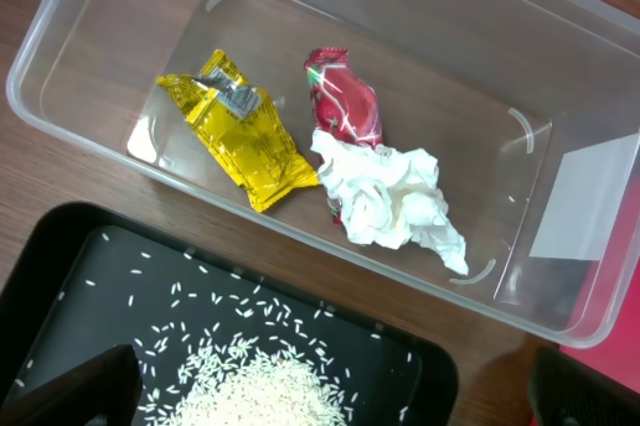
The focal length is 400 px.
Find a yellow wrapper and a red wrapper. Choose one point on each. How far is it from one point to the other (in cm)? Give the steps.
Yellow wrapper: at (238, 130), depth ~ 24.3 cm
Red wrapper: at (341, 93), depth ~ 25.9 cm
Difference across the image ~ 6.8 cm
Depth difference = 25.9 - 24.3 = 1.6 cm
Total distance = sqrt(difference across the image**2 + depth difference**2) = sqrt(6.8**2 + 1.6**2) = 7.0 cm
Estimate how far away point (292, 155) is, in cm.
28.0
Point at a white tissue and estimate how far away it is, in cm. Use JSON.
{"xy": [387, 198], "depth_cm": 24.5}
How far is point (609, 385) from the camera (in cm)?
7.1
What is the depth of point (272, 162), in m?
0.271
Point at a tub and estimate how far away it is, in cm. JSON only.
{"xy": [635, 161], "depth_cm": 22.7}
